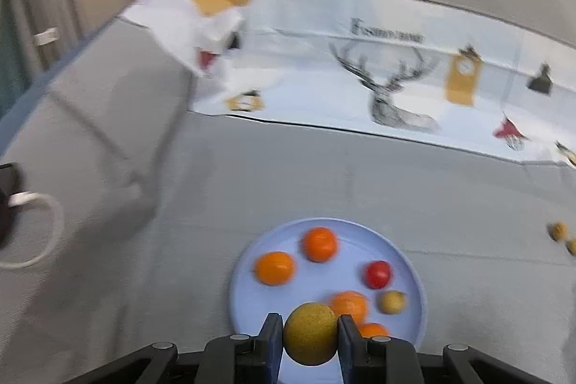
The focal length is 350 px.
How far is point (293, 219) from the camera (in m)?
0.42
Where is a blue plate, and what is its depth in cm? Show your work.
Location: (360, 246)
Edge pixels: (232, 272), (421, 285)
Apparent span = √((421 - 232)² + (285 - 272)²) = 189 px
Physical span ≈ 19.7 cm
Distance from the camera = focal length × physical span / apparent span = 350 × 19.7 / 189 = 36.5 cm
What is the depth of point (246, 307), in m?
0.34
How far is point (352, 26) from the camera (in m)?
0.52
